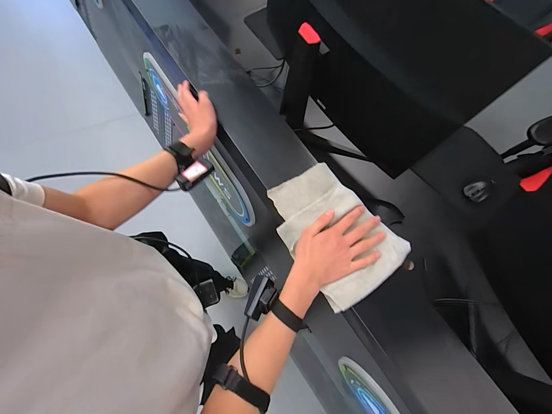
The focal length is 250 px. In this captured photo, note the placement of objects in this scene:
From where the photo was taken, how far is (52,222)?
0.268 metres

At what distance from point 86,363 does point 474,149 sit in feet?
3.416

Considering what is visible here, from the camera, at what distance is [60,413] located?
0.188m

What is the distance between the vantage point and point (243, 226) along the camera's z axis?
1.272m

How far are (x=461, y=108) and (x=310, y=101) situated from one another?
16.19 inches

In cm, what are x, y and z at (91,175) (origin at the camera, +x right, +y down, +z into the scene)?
(-28.2, -4.9, 38.8)

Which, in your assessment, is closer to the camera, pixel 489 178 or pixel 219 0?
pixel 489 178

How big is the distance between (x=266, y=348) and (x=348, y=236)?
0.231m

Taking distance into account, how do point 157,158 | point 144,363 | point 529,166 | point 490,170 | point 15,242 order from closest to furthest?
point 15,242 < point 144,363 < point 157,158 < point 490,170 < point 529,166

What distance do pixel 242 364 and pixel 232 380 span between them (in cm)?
2.3

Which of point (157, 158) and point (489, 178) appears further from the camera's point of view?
point (489, 178)

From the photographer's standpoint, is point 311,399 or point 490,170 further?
point 311,399

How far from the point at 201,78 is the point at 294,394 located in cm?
148.4

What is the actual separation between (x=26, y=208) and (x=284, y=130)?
1.478 feet

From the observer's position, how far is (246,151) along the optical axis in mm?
601

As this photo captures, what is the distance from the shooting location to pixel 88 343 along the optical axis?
0.794ft

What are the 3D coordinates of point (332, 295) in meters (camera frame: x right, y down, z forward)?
(0.100, 0.158, 0.450)

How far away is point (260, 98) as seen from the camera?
1.929ft

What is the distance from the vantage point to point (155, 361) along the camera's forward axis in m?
0.298

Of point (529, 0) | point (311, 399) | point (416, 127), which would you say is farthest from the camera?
point (311, 399)

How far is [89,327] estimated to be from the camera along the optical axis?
0.834ft

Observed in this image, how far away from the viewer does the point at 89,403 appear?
20.8 cm

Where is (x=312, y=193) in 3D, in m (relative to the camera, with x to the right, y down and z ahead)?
(0.072, -0.027, 0.502)
